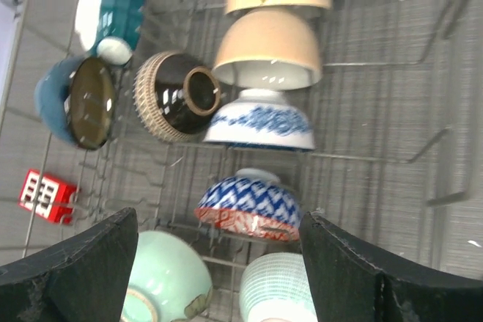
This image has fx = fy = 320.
Question: Is my hand nearer to the blue-and-white bowl located at x=256, y=122 or to the pale green bowl located at x=170, y=285? Answer in a sentence.
Answer: If you compare the blue-and-white bowl located at x=256, y=122 and the pale green bowl located at x=170, y=285, the one nearest the gripper jaws is the blue-and-white bowl.

Question: What is the distance that the fingertips are from the teal-and-white bowl located at x=278, y=313 in m? Answer in a sentence.
Answer: Distance from the claw tips to the teal-and-white bowl located at x=278, y=313 is estimated at 0.166 meters.

